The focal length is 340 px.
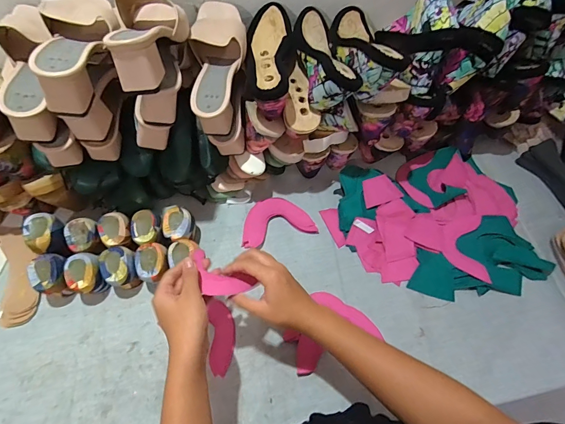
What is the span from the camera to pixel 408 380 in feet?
1.199

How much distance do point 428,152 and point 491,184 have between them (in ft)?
0.448

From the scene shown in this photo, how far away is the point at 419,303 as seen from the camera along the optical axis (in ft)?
1.956

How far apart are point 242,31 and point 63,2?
0.255m

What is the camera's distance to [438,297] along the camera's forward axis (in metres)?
0.602

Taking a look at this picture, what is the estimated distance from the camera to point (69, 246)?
0.554m

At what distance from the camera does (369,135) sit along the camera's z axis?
24.33 inches

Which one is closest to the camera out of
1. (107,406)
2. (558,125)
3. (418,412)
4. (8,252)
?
(418,412)

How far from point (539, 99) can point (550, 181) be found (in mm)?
166

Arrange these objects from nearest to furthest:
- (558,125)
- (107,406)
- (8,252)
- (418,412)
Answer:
(418,412), (107,406), (8,252), (558,125)

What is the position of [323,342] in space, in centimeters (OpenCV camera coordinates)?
(4.8, 15.3, 40.4)

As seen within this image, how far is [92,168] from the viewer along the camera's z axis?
1.797 ft

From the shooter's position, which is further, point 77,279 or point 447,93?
point 447,93

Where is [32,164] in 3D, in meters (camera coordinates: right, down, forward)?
(-0.397, -0.075, 0.536)

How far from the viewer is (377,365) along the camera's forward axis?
1.244 ft

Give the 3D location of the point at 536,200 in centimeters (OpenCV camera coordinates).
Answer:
(50.3, -2.2, 69.1)

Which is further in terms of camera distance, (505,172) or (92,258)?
(505,172)

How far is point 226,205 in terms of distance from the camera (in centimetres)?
66.8

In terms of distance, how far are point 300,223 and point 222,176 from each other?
17.4 cm

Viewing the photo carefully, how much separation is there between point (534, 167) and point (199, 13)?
2.356ft

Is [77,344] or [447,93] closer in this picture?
[77,344]

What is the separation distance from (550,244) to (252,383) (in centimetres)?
59.2

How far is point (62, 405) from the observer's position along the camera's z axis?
1.615ft
